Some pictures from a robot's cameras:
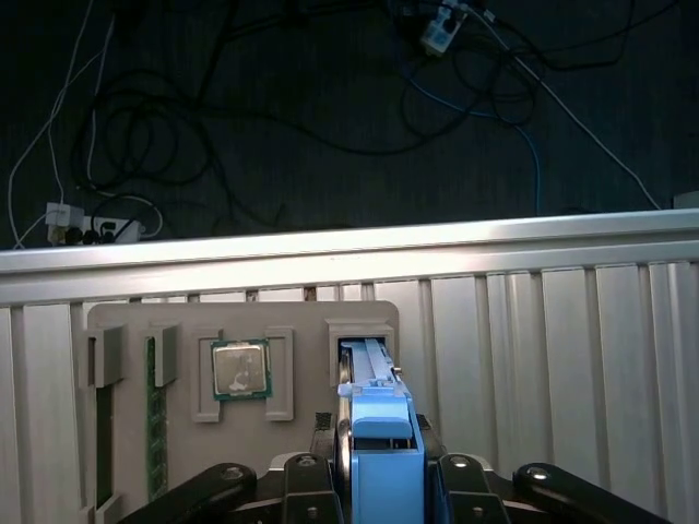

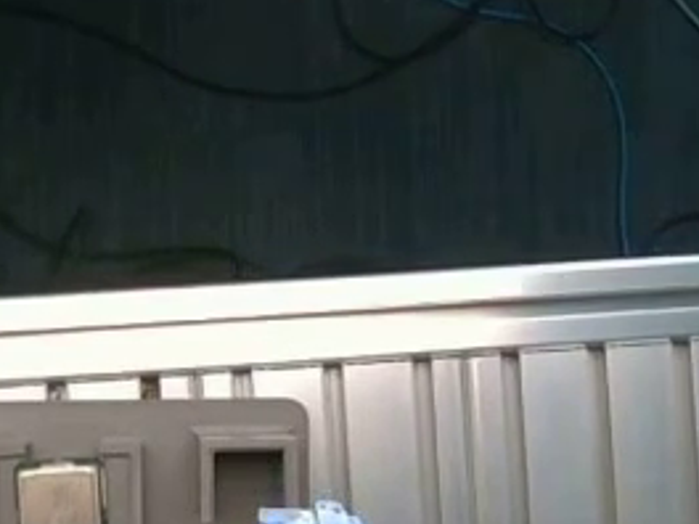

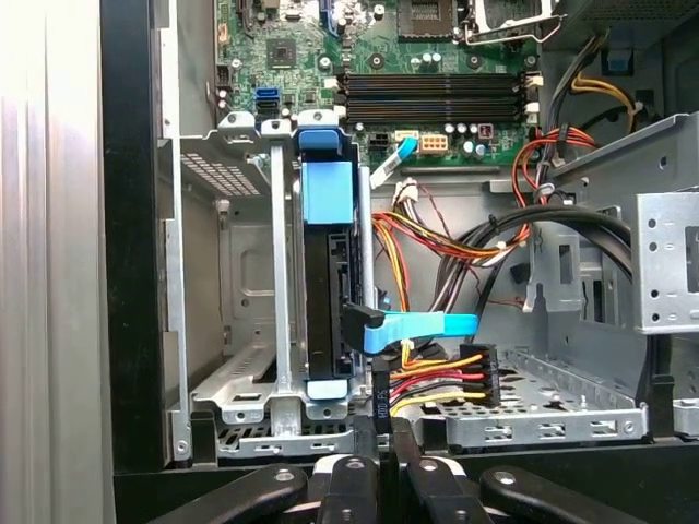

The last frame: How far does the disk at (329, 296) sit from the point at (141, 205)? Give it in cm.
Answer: Close to 8.3 cm.
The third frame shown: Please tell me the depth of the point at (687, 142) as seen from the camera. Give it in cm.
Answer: That's 19.5 cm.
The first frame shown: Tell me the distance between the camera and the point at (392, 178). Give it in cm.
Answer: It's about 114.1 cm away.
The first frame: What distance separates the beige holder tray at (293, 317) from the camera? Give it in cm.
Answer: I'd say 28.8 cm.
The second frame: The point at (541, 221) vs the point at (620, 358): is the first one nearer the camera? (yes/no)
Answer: No.
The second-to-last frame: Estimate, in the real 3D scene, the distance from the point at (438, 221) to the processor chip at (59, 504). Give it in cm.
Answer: It's about 95.2 cm.
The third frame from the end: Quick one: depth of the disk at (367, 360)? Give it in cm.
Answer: Looks like 19.4 cm.
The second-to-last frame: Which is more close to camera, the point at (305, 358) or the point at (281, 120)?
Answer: Closer: the point at (305, 358)
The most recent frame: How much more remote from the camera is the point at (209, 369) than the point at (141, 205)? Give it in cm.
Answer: It's 11.6 cm deeper.
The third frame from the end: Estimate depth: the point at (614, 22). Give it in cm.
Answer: About 116.3 cm from the camera.
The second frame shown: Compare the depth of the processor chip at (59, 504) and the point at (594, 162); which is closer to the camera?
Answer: The processor chip at (59, 504) sits closer.
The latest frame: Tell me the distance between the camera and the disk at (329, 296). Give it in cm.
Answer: I'd say 18.7 cm.
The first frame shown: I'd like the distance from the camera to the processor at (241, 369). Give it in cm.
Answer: Estimated at 27.6 cm.
